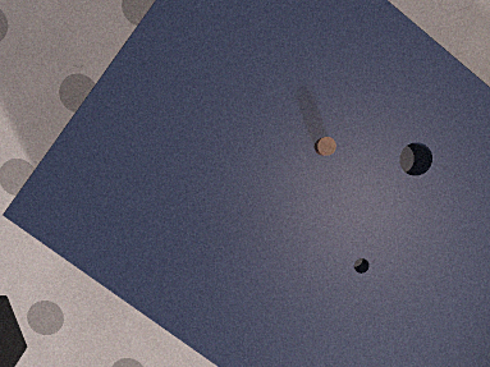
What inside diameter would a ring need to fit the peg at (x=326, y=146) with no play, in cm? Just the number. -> 0.6
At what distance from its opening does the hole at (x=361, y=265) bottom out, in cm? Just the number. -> 0.9
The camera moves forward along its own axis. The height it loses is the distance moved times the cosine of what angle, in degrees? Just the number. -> 4
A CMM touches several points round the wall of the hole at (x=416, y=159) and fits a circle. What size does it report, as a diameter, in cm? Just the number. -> 1.1
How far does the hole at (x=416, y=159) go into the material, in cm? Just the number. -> 1.6
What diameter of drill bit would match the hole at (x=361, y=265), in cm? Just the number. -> 0.5
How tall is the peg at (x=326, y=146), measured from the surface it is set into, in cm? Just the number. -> 0.8
